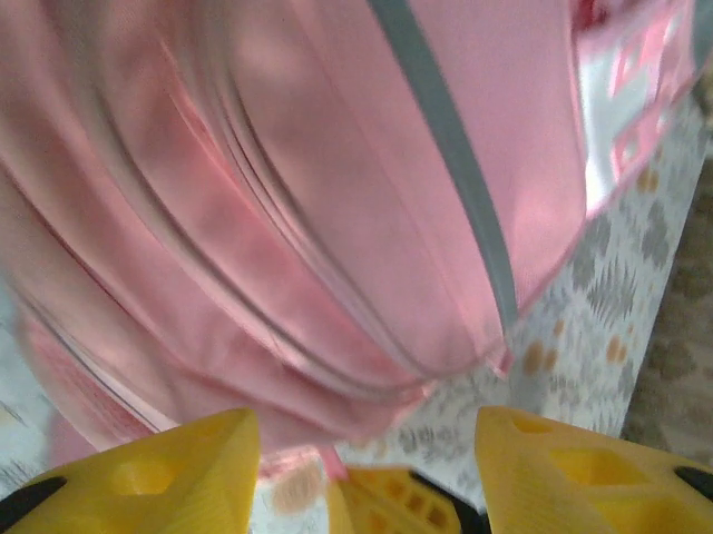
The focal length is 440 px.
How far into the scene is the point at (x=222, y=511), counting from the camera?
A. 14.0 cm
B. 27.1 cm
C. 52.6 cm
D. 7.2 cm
D.
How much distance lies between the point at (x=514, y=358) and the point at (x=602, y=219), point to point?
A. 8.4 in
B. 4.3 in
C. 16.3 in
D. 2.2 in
A.
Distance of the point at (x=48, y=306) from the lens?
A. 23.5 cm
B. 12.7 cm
B.
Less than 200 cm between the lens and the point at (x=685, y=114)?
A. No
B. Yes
B.
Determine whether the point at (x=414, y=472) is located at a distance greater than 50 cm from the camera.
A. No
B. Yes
A.
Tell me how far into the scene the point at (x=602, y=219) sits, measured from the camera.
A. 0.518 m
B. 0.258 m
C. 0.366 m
A.
